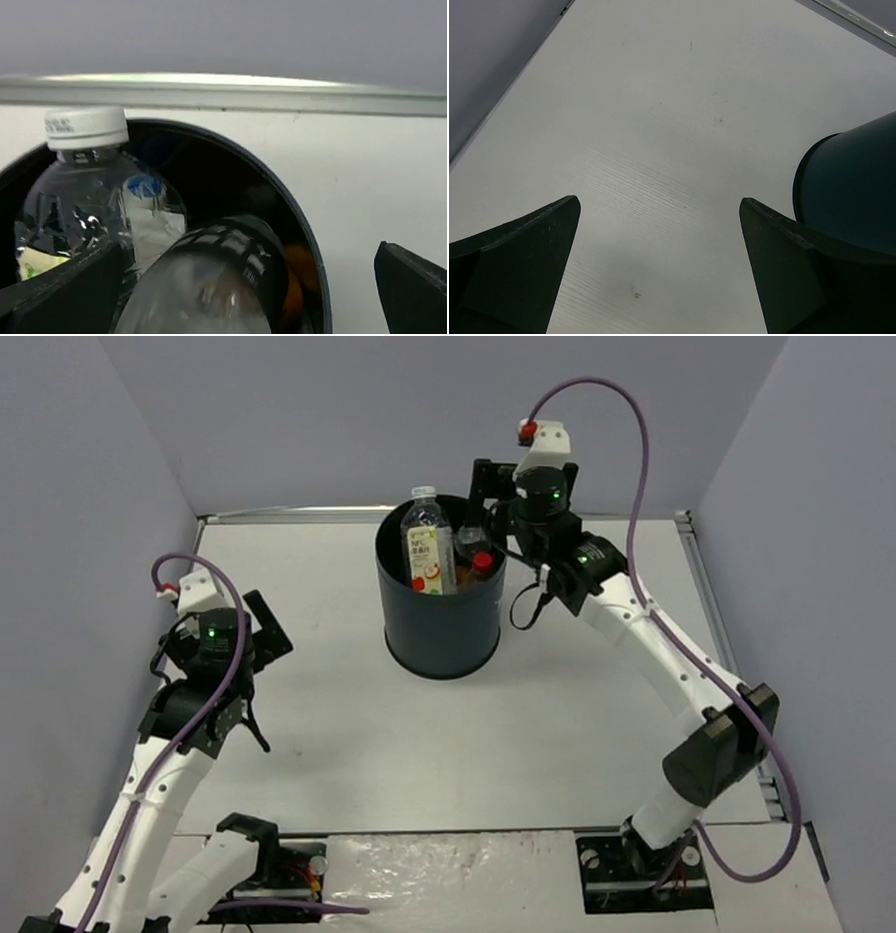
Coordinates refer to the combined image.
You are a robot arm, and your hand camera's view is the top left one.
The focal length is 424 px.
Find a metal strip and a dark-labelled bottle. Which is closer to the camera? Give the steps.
Metal strip: at (228, 93), depth ~ 57.2 cm
Dark-labelled bottle: at (218, 311), depth ~ 18.3 cm
Compare the depths: 18.3 < 57.2
Closer to the camera: dark-labelled bottle
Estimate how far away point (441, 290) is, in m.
0.10
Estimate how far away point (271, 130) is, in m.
0.54
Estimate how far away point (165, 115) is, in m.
0.57
